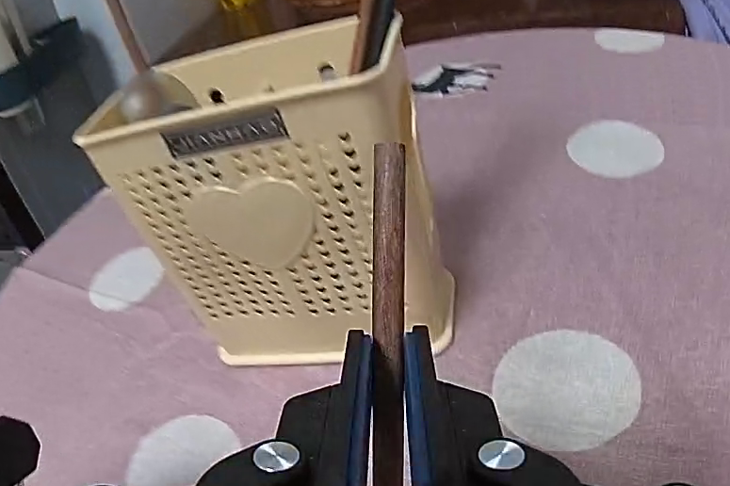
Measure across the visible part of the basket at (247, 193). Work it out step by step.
Actual span ≈ 16.6 cm
Opposite edges: (230, 47), (295, 363)
Span in pixels = √((295 − 230)² + (363 − 47)²) = 323 px
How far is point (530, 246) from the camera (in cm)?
33.1
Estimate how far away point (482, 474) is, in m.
0.08
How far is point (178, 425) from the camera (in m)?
0.28
